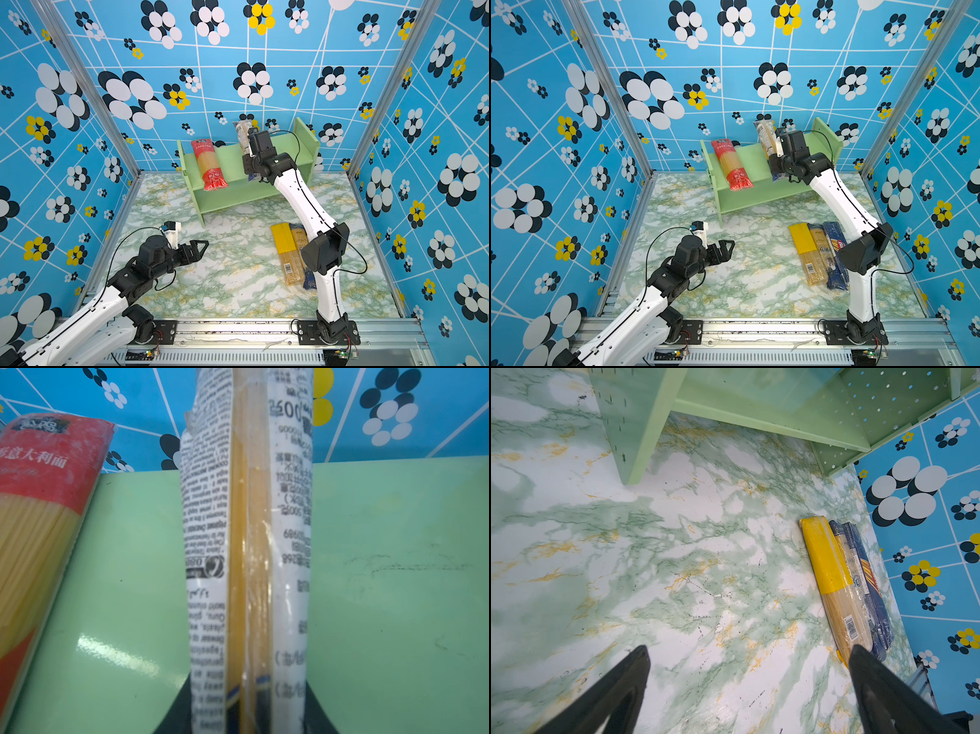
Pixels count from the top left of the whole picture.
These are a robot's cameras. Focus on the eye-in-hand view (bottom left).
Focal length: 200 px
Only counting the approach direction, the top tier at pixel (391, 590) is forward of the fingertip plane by 4.5 cm.
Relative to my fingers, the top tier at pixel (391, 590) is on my right.
